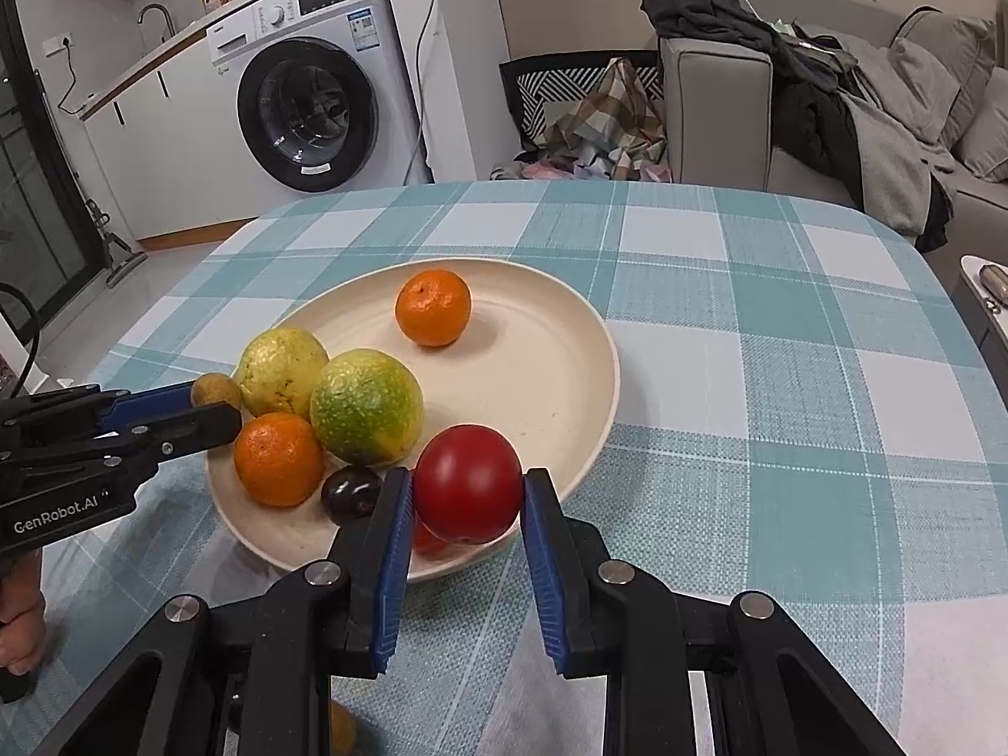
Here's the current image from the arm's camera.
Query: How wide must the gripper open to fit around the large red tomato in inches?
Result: Around 1.1 inches
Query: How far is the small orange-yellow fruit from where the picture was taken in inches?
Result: Around 4.3 inches
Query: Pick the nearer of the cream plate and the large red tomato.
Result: The large red tomato
